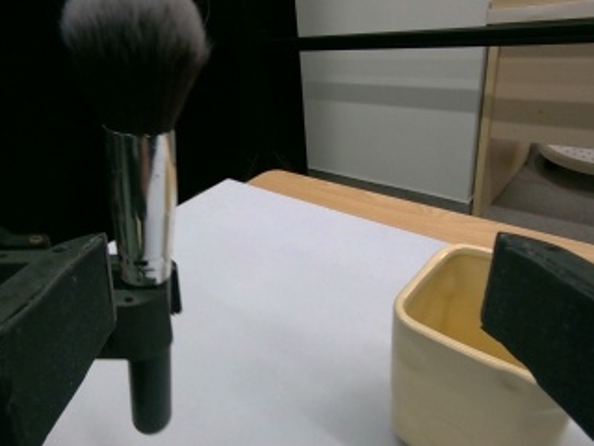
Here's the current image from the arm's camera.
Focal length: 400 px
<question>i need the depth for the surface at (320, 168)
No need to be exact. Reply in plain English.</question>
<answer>Its depth is about 1.89 m.</answer>
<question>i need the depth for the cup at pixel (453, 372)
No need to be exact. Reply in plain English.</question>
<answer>Its depth is about 0.19 m.</answer>
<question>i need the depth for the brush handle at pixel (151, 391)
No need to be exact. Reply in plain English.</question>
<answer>Its depth is about 0.15 m.</answer>
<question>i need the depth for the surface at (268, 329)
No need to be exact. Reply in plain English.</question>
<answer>Its depth is about 0.36 m.</answer>
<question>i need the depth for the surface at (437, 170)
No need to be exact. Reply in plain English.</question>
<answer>Its depth is about 1.54 m.</answer>
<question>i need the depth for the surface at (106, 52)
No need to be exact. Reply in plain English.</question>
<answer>Its depth is about 0.09 m.</answer>
